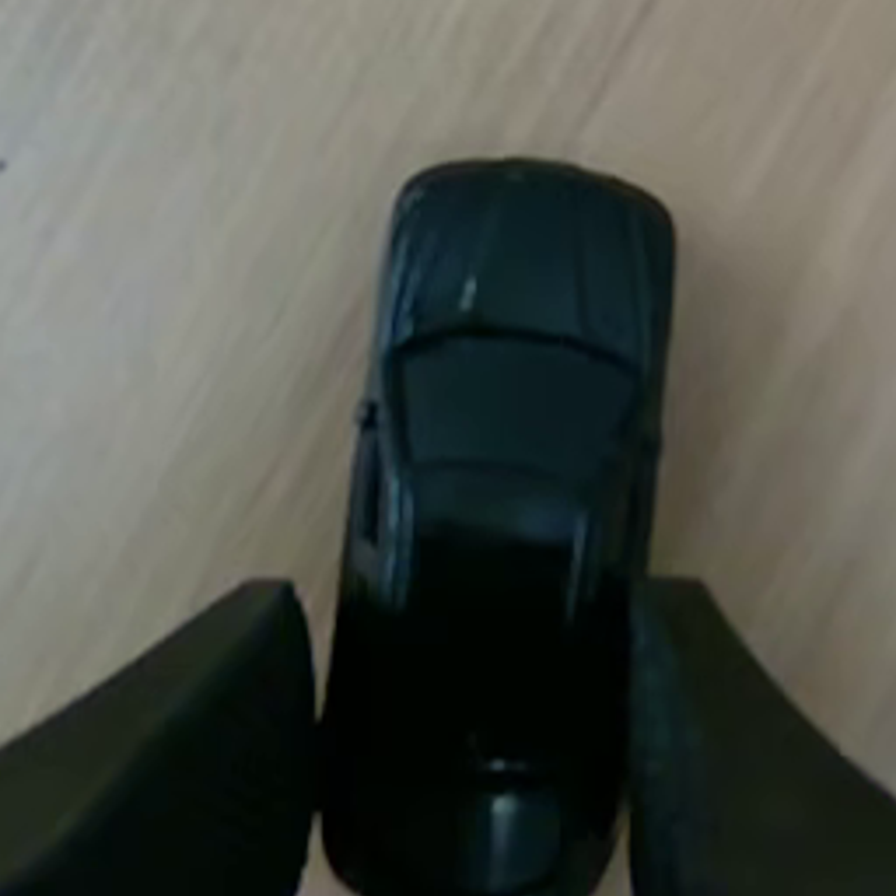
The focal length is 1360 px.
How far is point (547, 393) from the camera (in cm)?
11.2
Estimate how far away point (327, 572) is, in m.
0.132
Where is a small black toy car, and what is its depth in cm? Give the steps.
Location: (516, 428)
Edge pixels: (348, 527), (644, 559)
Apparent span = sqrt((644 - 348)^2 + (559 - 527)^2) = 298 px
True span: about 2.5 cm
Depth = focal length * true span / apparent span = 1360 * 2.5 / 298 = 11.4 cm
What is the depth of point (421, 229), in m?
0.116
